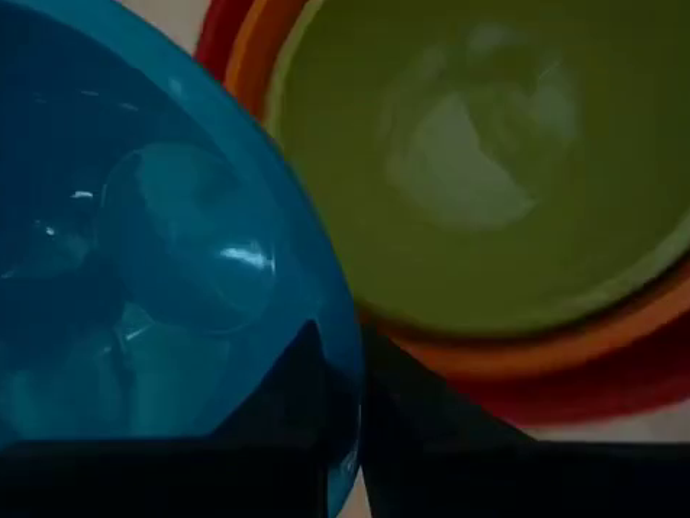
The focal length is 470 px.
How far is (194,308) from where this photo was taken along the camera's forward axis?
14.7 centimetres

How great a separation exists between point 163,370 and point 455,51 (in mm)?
194

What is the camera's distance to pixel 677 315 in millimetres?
160

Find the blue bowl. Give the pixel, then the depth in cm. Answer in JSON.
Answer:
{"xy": [76, 245], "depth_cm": 15.1}

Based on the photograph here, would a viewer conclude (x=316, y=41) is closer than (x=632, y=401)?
No

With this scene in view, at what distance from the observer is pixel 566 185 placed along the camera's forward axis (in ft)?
0.692

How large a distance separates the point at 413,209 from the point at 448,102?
0.055m

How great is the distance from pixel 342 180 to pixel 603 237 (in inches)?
4.53

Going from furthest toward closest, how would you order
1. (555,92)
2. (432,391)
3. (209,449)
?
(555,92), (432,391), (209,449)

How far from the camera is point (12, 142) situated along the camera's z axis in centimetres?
13.0

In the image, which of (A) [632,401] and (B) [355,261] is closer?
(A) [632,401]

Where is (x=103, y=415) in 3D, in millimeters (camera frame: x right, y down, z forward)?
(-78, 51, 146)

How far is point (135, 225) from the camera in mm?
143

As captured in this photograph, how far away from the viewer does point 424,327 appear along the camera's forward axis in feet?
0.653

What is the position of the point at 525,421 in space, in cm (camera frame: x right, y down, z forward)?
(6.3, 5.7, 16.9)

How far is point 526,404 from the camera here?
0.171 metres

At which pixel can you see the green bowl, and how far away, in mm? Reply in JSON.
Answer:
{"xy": [496, 144], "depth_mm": 226}

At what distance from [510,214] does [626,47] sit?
78 mm

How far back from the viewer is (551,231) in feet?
0.679
